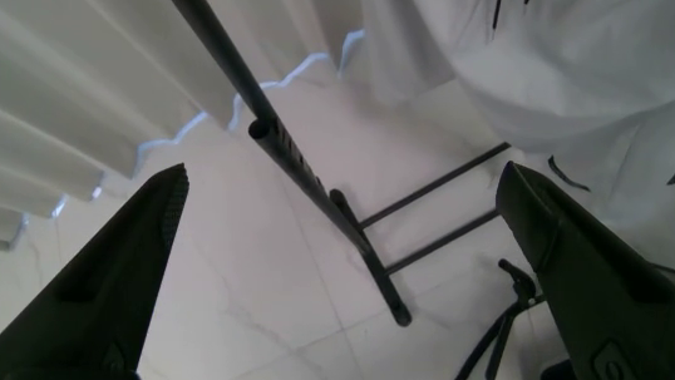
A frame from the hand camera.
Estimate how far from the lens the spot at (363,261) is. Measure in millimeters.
That's 1115 millimeters.

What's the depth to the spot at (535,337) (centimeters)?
I'd say 75.6 centimeters.

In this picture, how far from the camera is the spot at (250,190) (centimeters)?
Around 126.1 centimeters.

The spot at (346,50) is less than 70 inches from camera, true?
yes

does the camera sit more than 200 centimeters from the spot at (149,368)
no

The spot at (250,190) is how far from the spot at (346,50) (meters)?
The distance is about 0.567 meters.

